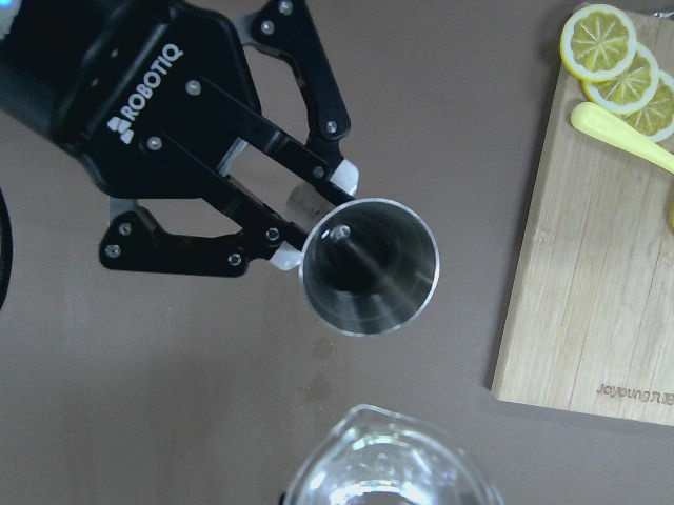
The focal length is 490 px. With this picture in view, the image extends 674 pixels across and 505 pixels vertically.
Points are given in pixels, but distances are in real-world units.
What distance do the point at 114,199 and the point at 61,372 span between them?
0.945 ft

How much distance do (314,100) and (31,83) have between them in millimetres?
100

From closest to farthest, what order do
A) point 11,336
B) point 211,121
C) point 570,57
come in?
1. point 211,121
2. point 570,57
3. point 11,336

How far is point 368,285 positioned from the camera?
0.189 meters

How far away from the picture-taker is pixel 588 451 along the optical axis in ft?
1.444

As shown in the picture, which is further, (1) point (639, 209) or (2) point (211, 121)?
(1) point (639, 209)

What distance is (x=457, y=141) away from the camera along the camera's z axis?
0.403m

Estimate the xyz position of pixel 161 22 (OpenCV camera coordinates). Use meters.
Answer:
(-0.064, -0.082, 0.175)

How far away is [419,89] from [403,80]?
0.015 meters

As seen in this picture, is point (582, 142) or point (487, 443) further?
point (487, 443)

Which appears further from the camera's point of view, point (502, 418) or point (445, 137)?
point (502, 418)

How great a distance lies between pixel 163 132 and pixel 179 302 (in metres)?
0.249

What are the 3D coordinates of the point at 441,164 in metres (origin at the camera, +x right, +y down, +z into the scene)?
(0.086, -0.072, 0.404)

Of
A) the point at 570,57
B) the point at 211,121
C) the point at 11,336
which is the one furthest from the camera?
the point at 11,336

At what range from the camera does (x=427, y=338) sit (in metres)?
0.422

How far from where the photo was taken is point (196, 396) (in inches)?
16.51

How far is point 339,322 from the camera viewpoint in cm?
16.8

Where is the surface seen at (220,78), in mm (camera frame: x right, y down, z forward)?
(-45, -66, 186)

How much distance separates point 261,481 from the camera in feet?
1.414

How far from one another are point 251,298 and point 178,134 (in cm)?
24.0

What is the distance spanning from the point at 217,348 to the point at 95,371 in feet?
0.345

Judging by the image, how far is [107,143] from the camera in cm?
18.6

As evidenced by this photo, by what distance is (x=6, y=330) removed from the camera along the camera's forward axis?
40.6 centimetres
